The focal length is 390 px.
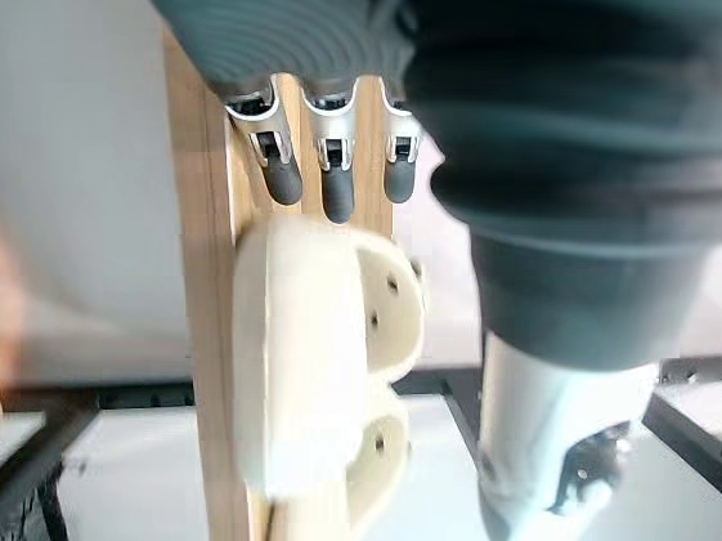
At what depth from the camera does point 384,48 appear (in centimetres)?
6.4

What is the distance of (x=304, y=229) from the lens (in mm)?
121

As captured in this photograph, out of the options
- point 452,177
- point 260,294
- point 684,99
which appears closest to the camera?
point 684,99

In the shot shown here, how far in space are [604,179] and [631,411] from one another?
0.048 meters

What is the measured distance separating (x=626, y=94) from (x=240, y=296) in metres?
0.093

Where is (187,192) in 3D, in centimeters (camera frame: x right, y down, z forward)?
(-5.0, -2.3, 11.2)

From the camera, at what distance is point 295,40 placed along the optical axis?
0.064m

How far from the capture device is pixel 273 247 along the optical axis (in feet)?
0.357

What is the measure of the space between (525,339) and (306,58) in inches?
2.55

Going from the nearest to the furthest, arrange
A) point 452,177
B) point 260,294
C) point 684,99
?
point 684,99 < point 452,177 < point 260,294

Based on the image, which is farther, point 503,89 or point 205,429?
point 205,429

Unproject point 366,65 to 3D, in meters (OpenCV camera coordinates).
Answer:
(0.001, -0.038, 0.071)

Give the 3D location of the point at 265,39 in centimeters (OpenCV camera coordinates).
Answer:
(-1.6, -3.8, 6.3)

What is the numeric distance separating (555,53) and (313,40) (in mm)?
41

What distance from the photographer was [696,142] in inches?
1.67

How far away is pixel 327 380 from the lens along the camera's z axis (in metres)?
0.111

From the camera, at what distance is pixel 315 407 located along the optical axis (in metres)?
0.107

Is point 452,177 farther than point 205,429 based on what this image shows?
No

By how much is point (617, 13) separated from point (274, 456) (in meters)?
0.106

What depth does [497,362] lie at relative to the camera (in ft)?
0.260

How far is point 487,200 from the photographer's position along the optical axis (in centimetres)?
5.7

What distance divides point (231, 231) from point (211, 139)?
27mm
